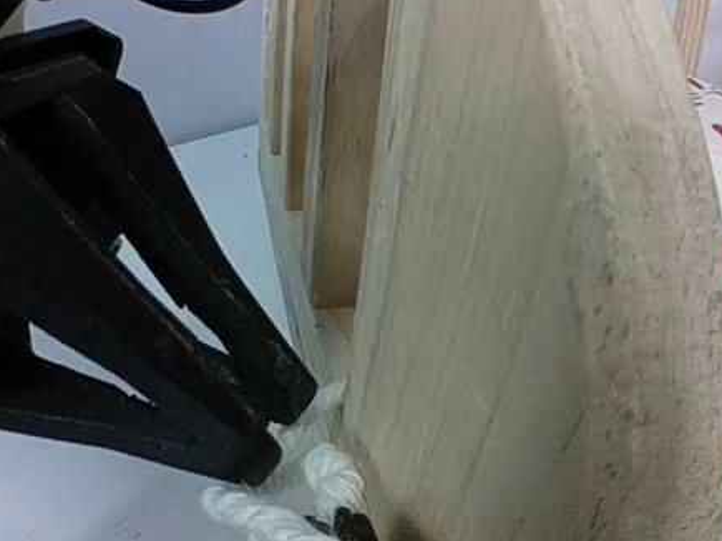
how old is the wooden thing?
i can't tell how old it is from a photo.
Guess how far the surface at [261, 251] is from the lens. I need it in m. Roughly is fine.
about 0.46 meters
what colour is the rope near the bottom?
the rope is white.
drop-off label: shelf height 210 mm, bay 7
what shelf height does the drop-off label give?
the label gives a shelf height of 210 mm.
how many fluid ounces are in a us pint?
16 us fluid ounces
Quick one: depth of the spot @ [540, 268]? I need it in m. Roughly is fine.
about 0.05 meters
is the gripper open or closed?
closed, or nearly so
